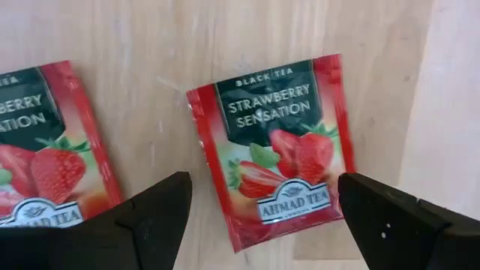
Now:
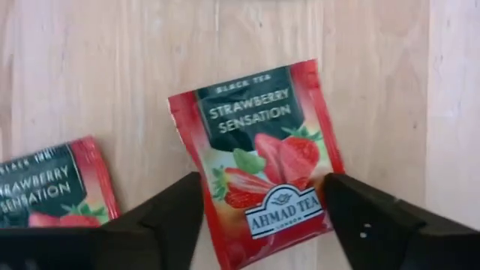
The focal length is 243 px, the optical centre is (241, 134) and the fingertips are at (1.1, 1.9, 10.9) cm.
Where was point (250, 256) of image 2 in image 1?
[259, 238]
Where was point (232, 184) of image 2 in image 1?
[245, 176]
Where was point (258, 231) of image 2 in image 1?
[267, 218]
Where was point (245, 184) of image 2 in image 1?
[258, 176]
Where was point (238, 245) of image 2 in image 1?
[248, 228]
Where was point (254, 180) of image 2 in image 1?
[267, 173]
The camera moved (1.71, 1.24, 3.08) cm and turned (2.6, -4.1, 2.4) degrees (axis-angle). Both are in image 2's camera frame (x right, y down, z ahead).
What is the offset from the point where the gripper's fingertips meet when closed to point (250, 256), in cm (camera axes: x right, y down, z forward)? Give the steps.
In image 1: (259, 238)
Lens distortion: small
Corrected for the turn = (259, 238) rotated by (-2.6, 4.1, -2.4) degrees = (282, 251)
Parallax in x = 282 − 250 = 32 px
Pixels from centre = 282 − 241 = 41 px
Depth = (focal length × move right − pixels from centre × move ahead) / parallax = (243 × 1.71 − 41 × 3.08) / 32 = (415.53 − 126.28) / 32 = 289.25 / 32 = 9.0 cm
Right of the camera = (x − centre x) × depth / focal length = (250 − 241) × 9.0 / 243 = 0.3 cm
Down from the camera = (y − centre y) × depth / focal length = (256 − 134) × 9.0 / 243 = 4.5 cm
Offset = (right, down, depth) − fingertips = (0.3, 4.5, 9.0) − (1.1, 1.9, 10.9) = (-0.8, 2.6, -1.9) cm
If I closed now, would that point be between the fingertips? no
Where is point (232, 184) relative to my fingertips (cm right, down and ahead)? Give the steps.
In image 1: (245, 176)
Lens distortion: small
Corrected for the turn = (245, 176) rotated by (-2.6, 4.1, -2.4) degrees = (265, 187)
Parallax in x = 265 − 232 = 33 px
Pixels from centre = 265 − 241 = 24 px
Depth = (focal length × move right − pixels from centre × move ahead) / parallax = (243 × 1.71 − 24 × 3.08) / 33 = (415.53 − 73.92) / 33 = 341.61 / 33 = 10.4 cm
Right of the camera = (x − centre x) × depth / focal length = (232 − 241) × 10.4 / 243 = -0.4 cm
Down from the camera = (y − centre y) × depth / focal length = (184 − 134) × 10.4 / 243 = 2.1 cm
Offset = (right, down, depth) − fingertips = (-0.4, 2.1, 10.4) − (1.1, 1.9, 10.9) = (-1.5, 0.2, -0.5) cm
If I closed now, would that point be between the fingertips? yes
